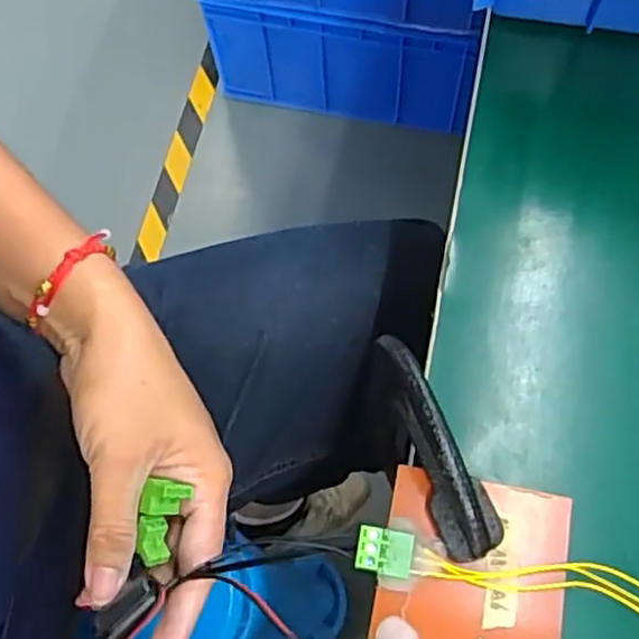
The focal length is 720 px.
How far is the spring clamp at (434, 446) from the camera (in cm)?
29.1
